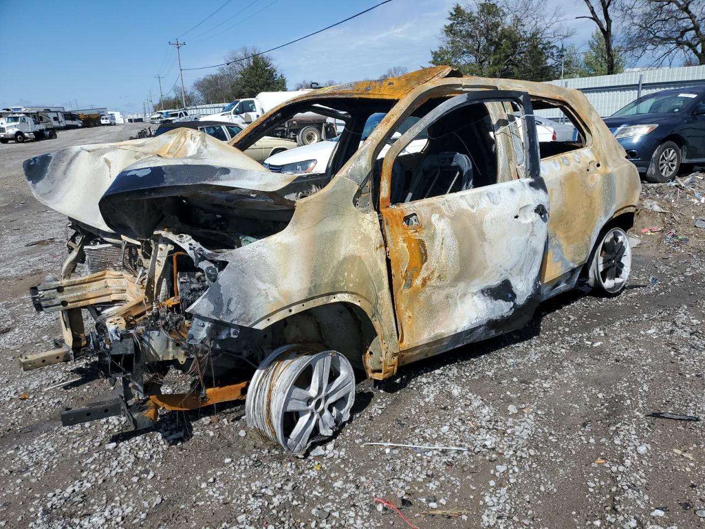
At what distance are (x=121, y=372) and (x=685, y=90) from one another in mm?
11400

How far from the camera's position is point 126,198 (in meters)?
2.94

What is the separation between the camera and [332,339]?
132 inches

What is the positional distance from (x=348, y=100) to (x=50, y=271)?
477 cm

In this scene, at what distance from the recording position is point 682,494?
256 centimetres

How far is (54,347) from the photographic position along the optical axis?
4.46m

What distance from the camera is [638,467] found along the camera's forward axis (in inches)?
109

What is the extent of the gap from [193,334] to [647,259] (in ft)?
18.6

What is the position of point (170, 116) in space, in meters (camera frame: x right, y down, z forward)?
(-15.42, -12.53, 45.03)

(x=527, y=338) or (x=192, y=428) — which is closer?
(x=192, y=428)

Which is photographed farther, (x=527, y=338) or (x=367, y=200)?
(x=527, y=338)

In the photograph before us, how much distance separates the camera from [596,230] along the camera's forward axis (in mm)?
4379

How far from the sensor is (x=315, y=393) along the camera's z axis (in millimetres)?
2975

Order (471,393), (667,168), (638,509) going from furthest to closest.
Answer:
(667,168) > (471,393) > (638,509)

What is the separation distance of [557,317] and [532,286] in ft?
3.77

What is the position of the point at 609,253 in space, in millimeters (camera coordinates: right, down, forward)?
(2330, -97, 4820)

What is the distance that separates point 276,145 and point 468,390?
10.9m

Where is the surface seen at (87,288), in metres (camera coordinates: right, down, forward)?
(-1.82, 0.16, 3.66)

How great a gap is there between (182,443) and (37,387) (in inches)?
60.6

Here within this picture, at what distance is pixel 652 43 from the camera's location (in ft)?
95.9

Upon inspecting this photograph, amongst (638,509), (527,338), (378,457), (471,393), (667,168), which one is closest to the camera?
(638,509)

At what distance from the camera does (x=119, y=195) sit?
2930mm
